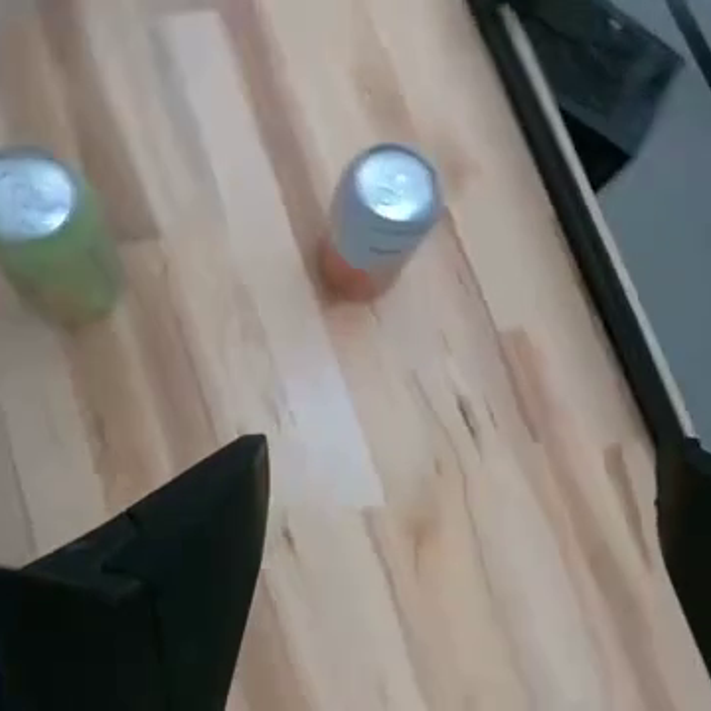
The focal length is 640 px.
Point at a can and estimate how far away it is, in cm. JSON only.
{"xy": [30, 204], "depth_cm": 32.3}
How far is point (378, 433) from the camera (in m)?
0.471
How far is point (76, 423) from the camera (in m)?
0.416
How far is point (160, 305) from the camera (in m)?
0.449
